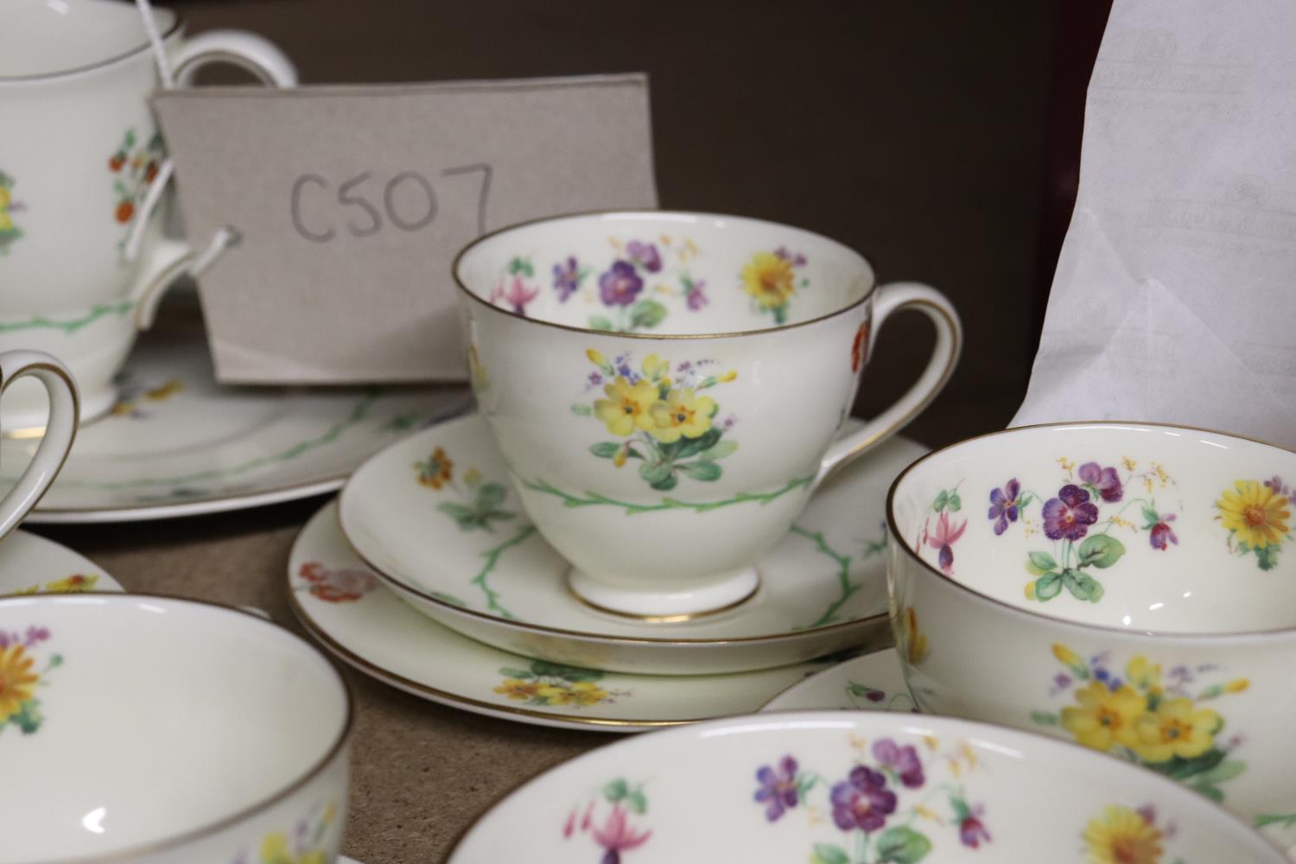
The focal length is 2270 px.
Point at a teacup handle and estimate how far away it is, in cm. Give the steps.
Position in the image: (186, 72)
Endpoints: (139, 328), (243, 30)
Span in the image = sqrt((243 - 139)^2 + (328 - 30)^2) = 316 px
Physical span: about 8.1 cm
Depth = focal length * physical span / span in the image = 2270 * 8.1 / 316 = 58.2 cm
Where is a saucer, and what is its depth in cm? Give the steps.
Position in the image: (531, 601)
Endpoints: (345, 529), (884, 596)
Span in the image = sqrt((884 - 345)^2 + (596 - 529)^2) = 543 px
Physical span: about 12.5 cm
Depth = focal length * physical span / span in the image = 2270 * 12.5 / 543 = 52.3 cm
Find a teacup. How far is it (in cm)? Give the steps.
Position in the image: (676, 390)
Endpoints: (486, 414), (956, 352)
Span in the image = sqrt((956 - 486)^2 + (414 - 352)^2) = 474 px
Physical span: about 10.2 cm
Depth = focal length * physical span / span in the image = 2270 * 10.2 / 474 = 48.8 cm
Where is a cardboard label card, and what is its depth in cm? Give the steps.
Position in the image: (383, 207)
Endpoints: (204, 274), (647, 122)
Span in the image = sqrt((647 - 204)^2 + (274 - 122)^2) = 468 px
Physical span: about 11.7 cm
Depth = focal length * physical span / span in the image = 2270 * 11.7 / 468 = 56.8 cm
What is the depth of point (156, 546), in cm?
54.9
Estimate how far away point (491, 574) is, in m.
0.52
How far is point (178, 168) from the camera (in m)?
0.57
